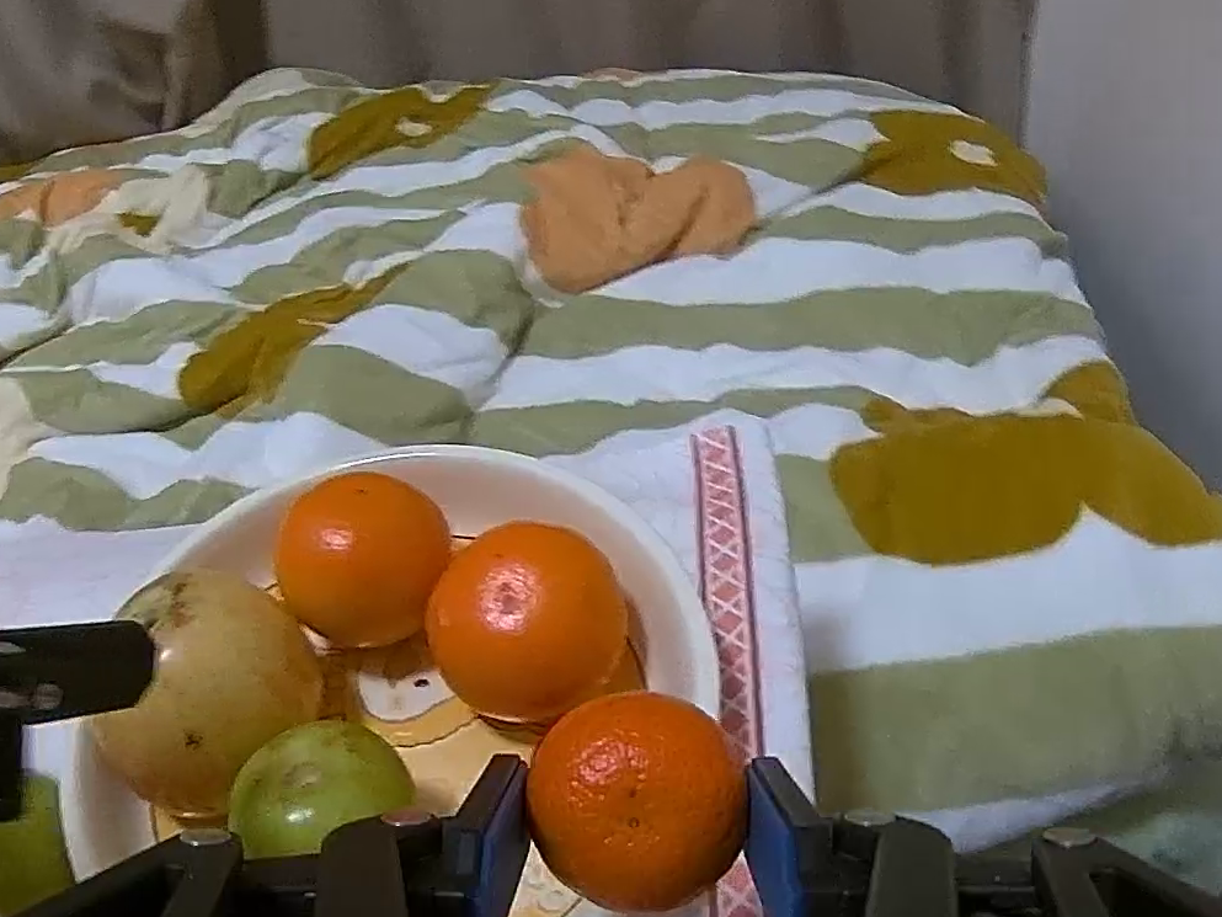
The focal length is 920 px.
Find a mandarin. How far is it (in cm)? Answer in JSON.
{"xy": [636, 801], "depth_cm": 12.7}
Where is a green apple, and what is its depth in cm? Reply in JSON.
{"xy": [319, 785], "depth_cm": 21.0}
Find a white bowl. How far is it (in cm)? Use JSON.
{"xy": [688, 625], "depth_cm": 25.8}
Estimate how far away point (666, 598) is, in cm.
26.7
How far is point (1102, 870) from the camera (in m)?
0.081
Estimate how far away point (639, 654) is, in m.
0.277
